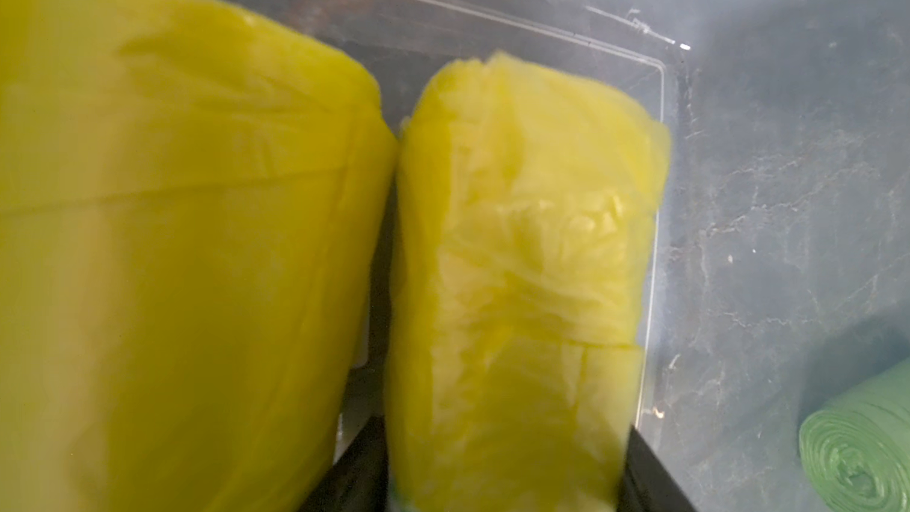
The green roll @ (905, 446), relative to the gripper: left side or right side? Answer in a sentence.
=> In the photo, the green roll @ (905, 446) is found to the right of the gripper.
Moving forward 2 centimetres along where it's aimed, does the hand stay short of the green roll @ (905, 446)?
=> Yep
